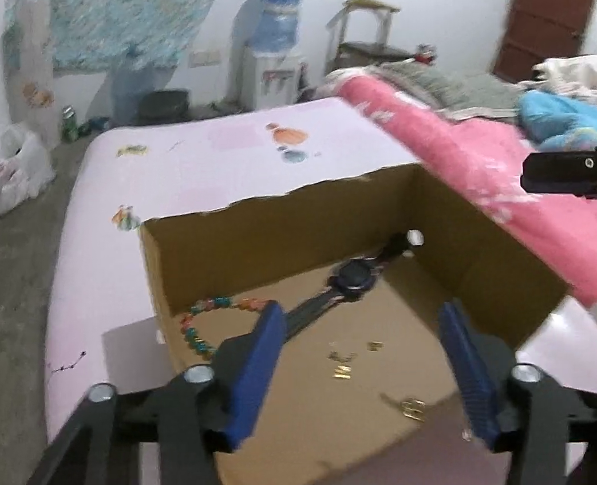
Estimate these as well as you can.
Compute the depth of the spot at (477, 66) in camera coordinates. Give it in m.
Along the camera's viewing axis, the spot at (477, 66) is 2.516 metres out.
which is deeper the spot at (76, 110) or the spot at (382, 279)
Checking the spot at (76, 110) against the spot at (382, 279), the farther from the camera turns out to be the spot at (76, 110).
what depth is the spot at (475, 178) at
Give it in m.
Measured from the camera, the spot at (475, 178) is 0.525 metres away.
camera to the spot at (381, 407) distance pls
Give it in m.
In camera coordinates, the spot at (381, 407) has a depth of 0.274 metres.
